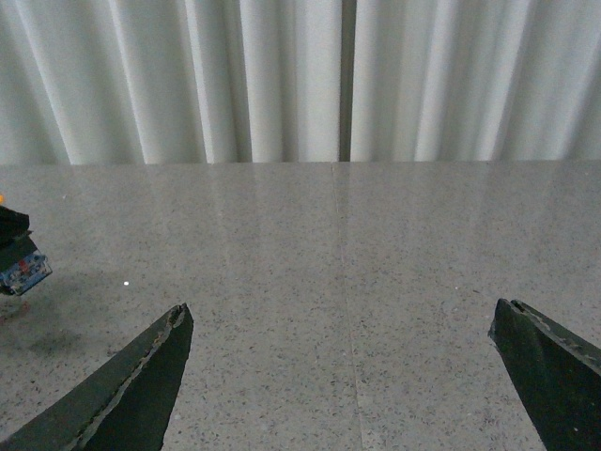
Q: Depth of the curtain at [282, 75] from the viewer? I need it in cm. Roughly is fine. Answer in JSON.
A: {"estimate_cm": 63}
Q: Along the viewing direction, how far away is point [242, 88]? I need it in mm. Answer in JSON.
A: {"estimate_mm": 637}
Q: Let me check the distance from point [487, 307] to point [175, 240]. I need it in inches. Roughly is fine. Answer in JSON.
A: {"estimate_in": 13}
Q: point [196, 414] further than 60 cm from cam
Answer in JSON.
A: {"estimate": false}
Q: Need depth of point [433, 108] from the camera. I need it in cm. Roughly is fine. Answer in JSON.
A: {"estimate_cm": 62}
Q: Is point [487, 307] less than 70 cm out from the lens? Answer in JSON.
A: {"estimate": true}
